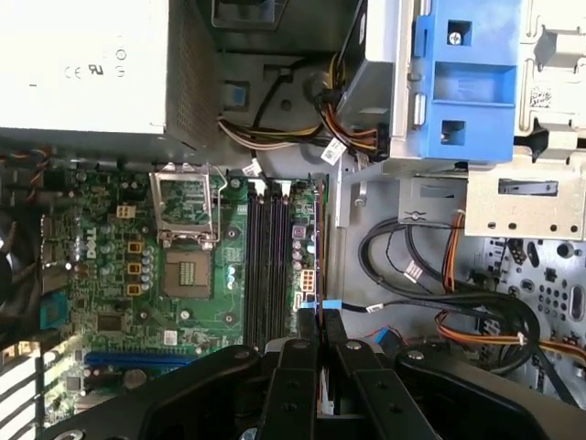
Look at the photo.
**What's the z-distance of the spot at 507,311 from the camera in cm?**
It's 27.6 centimeters away.

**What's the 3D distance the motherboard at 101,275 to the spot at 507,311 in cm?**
33.4 centimeters

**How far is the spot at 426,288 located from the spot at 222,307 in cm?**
Estimated: 18.2 centimeters.

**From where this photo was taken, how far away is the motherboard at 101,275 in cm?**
Approximately 31.2 centimeters.

